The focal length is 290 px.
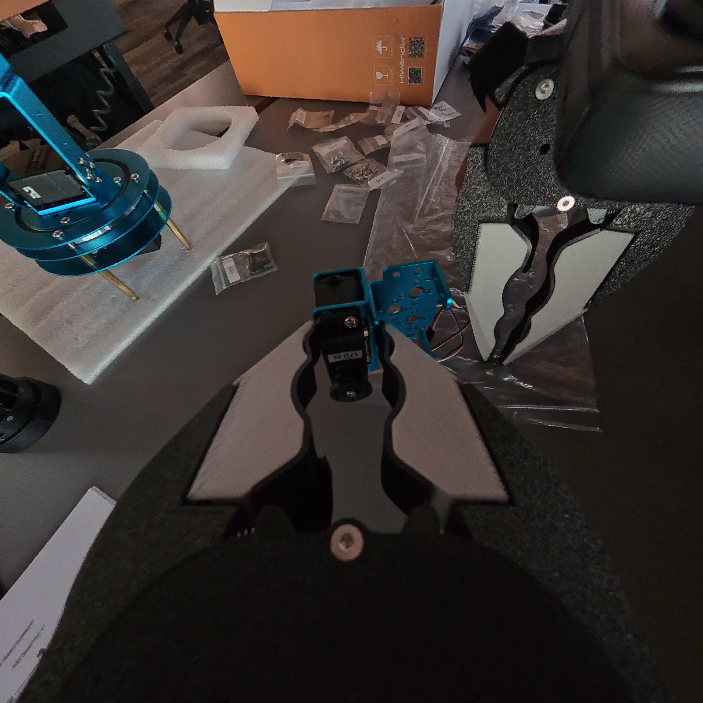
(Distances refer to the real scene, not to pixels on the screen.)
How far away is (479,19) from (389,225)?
36.6 centimetres

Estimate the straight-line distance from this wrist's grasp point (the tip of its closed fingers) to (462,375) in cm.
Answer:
10.6

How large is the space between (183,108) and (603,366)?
56.4 centimetres

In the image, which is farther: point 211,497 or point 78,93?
point 78,93

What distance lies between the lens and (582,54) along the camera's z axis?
6.1cm

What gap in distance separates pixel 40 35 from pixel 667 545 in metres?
1.467

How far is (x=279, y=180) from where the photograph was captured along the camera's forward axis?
32.7 centimetres

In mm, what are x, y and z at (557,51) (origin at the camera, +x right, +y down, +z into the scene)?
(71, -104, 102)

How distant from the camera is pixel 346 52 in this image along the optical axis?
1.156ft

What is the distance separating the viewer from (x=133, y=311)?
0.269 metres

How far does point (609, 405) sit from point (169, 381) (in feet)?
1.049

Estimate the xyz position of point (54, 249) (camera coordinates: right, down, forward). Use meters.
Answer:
(-0.223, -0.077, 0.222)

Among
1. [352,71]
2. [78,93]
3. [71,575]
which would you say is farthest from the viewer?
[78,93]

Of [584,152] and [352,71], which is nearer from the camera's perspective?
[584,152]

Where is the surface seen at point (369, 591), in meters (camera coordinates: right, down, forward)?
(0.003, 0.037, 0.046)

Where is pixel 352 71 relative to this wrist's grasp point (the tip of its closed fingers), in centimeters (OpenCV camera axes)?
(0.1, -33.5, 21.5)

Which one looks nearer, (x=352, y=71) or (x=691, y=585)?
(x=691, y=585)

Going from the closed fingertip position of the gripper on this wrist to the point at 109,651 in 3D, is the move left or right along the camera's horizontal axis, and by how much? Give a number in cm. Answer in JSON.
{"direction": "left", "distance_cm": 3.3}

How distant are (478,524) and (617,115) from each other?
0.249 feet

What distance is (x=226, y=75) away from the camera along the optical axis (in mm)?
483

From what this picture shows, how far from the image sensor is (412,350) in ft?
0.365

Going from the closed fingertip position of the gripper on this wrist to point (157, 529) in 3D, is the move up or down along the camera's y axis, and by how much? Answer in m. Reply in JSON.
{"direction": "down", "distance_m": 0.049}

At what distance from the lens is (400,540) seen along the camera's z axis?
0.170 feet

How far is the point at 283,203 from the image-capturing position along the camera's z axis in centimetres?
32.3

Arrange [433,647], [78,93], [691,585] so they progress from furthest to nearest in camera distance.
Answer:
[78,93]
[691,585]
[433,647]

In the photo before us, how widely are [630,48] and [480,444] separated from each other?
0.251 feet

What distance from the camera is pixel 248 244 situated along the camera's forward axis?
0.300 metres
